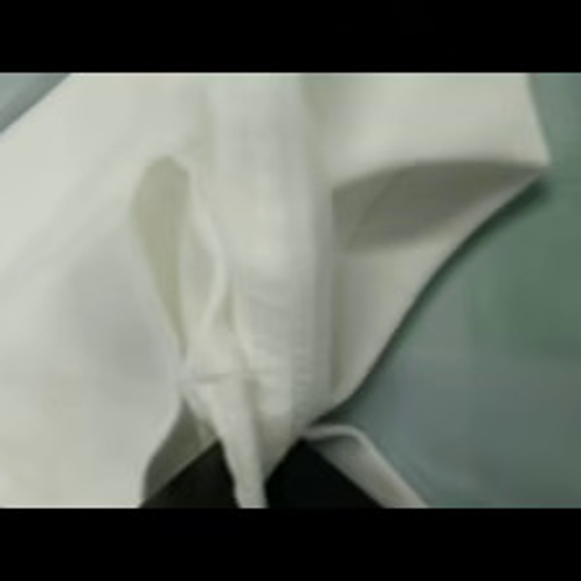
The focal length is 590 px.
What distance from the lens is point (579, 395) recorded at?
0.374ft

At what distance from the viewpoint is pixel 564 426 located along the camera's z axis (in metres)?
0.117

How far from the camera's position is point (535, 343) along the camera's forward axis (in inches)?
4.61

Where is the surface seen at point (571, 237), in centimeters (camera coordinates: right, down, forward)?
(5.8, -1.6, 10.8)

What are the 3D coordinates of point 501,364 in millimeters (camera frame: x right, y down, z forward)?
(51, 8, 122)

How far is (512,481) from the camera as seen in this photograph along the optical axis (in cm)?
12.7

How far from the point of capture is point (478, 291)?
12.3 cm

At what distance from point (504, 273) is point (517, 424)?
0.031 metres

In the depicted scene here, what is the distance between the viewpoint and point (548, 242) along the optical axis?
0.111 metres

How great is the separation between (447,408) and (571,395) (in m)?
0.026

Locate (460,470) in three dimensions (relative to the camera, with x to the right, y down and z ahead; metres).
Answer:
(0.047, 0.033, 0.134)

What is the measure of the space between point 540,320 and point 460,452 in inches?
1.42

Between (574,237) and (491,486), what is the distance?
56mm

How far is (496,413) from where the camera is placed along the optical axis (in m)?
0.126

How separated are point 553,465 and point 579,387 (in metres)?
0.018

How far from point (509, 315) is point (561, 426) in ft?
0.078

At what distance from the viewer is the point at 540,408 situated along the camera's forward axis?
0.119 meters

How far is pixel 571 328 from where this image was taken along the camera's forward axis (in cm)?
11.2
